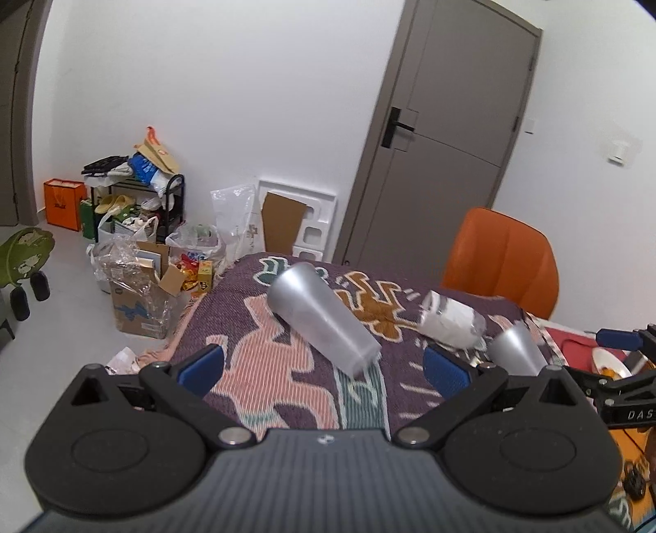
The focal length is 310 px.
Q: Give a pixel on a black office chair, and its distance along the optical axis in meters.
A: Not in the image
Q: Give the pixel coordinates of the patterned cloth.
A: (287,390)
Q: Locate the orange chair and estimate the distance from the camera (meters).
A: (502,258), 0.849 meters
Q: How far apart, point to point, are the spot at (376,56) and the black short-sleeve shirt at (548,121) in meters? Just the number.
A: No black short-sleeve shirt visible
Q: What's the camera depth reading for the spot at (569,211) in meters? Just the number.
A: 1.021
